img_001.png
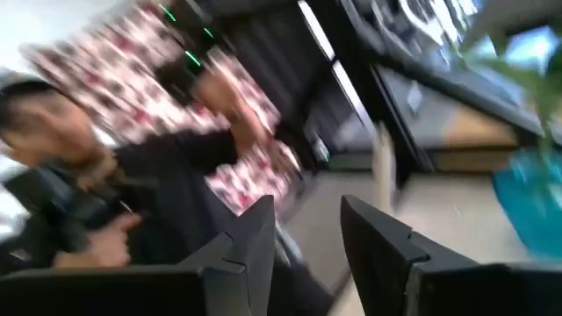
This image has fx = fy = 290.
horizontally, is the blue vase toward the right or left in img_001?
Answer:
right
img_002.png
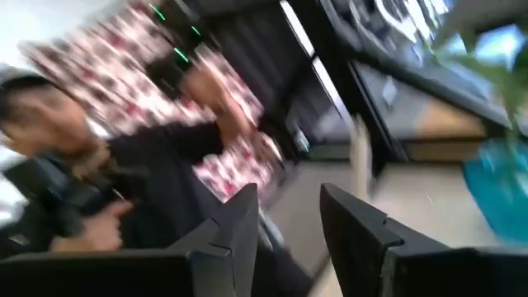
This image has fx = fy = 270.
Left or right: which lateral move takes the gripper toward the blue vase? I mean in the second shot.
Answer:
right
